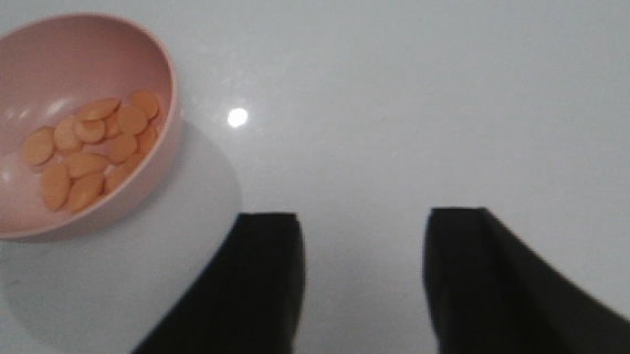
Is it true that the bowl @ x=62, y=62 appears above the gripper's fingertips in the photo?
Yes.
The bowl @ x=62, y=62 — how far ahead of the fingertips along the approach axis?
219 mm forward.
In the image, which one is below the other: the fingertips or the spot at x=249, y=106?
In the image, the fingertips are below the spot at x=249, y=106.
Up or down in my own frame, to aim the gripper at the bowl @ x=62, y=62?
Shift down.
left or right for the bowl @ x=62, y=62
My answer: left.
